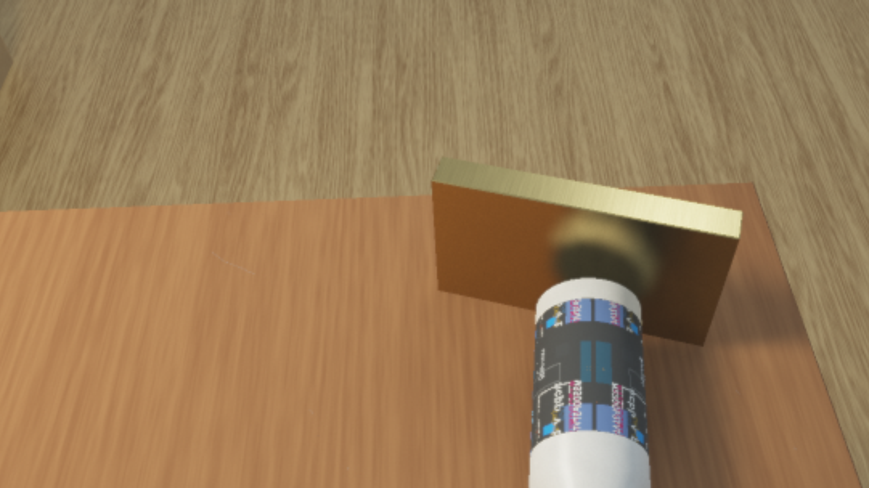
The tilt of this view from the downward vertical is 42°.
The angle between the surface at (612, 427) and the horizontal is 17°.
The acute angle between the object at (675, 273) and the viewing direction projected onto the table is 70°.
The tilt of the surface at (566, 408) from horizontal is 28°.
